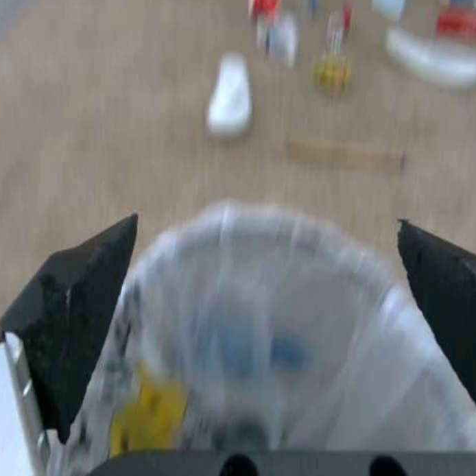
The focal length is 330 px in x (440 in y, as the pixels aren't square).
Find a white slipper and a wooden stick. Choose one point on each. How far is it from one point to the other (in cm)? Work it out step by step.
White slipper: pixel (229, 112), depth ≈ 77.7 cm
Wooden stick: pixel (328, 153), depth ≈ 73.1 cm
Difference in the image plane ≈ 23.2 cm
Depth difference = 77.7 - 73.1 = 4.6 cm
Total distance = √(difference in the image plane² + depth difference²) = √(23.2² + 4.6²) = 23.7 cm
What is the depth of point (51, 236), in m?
0.63
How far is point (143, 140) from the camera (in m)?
0.78
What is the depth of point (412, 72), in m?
0.91
